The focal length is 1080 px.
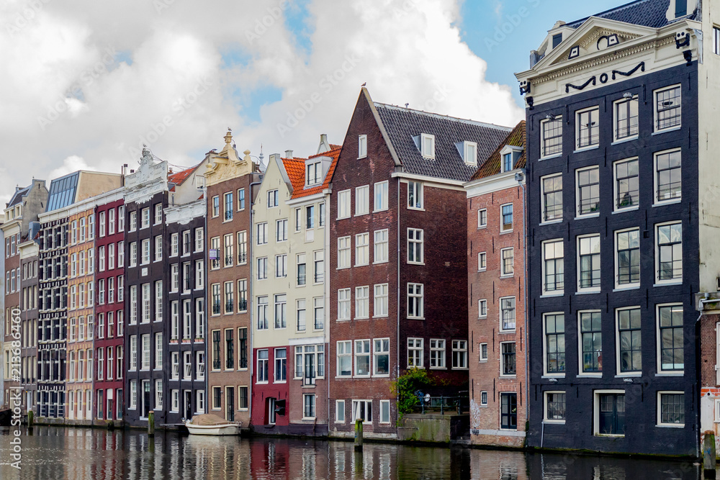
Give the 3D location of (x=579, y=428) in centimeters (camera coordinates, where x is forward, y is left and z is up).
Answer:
(4766, -971, -832)

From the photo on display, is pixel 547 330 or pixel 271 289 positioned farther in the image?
pixel 271 289

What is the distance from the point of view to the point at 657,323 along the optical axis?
44.7 metres

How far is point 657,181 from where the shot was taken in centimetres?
4534

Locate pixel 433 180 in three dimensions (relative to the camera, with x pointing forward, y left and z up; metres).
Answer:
(60.50, -4.13, 3.31)

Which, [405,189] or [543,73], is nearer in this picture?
[543,73]

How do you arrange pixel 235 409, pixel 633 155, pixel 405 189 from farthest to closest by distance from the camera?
1. pixel 235 409
2. pixel 405 189
3. pixel 633 155

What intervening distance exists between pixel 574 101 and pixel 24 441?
1525 inches

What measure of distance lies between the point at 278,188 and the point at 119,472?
30887 millimetres

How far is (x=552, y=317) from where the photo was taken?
5000 cm

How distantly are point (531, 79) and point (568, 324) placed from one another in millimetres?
11841

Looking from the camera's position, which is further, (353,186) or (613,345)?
(353,186)

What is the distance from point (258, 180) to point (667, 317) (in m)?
34.6

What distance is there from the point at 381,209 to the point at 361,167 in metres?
3.25

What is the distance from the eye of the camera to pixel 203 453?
5181 centimetres

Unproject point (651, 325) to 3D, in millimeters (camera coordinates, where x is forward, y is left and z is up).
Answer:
(44781, -12076, -3553)

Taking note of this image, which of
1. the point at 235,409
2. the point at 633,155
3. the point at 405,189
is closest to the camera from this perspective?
the point at 633,155

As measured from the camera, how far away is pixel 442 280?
6091 centimetres

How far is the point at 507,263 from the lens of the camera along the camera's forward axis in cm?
5331

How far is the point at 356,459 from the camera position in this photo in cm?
4588

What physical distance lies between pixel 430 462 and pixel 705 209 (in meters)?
15.2

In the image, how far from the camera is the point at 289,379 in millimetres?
67062

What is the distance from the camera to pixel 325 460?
4603cm
